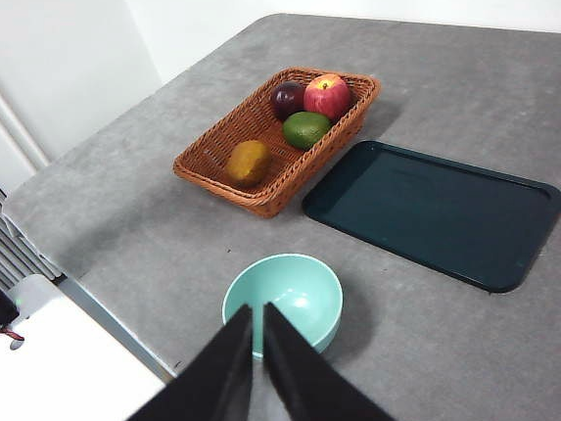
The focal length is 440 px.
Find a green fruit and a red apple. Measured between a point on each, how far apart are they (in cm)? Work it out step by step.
Green fruit: pixel (303, 127), depth ≈ 62.6 cm
Red apple: pixel (327, 93), depth ≈ 63.6 cm
Offset across the image ≈ 6.3 cm
Depth offset = 63.6 - 62.6 = 1.0 cm
Straight-line distance = √(offset across the image² + depth offset²) = √(6.3² + 1.0²) = 6.4 cm
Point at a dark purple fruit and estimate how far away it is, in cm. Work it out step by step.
Position in the image: (288, 95)
Edges: (270, 101), (303, 101)
Apparent span = 303 - 270 = 33 px
True span ≈ 5.3 cm
Distance from the camera = focal length · true span / apparent span = 440 · 5.3 / 33 = 70.7 cm
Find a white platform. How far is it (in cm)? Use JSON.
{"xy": [70, 384], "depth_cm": 49.7}
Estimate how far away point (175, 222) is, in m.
0.641
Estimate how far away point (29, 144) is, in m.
1.466
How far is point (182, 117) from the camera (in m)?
0.853
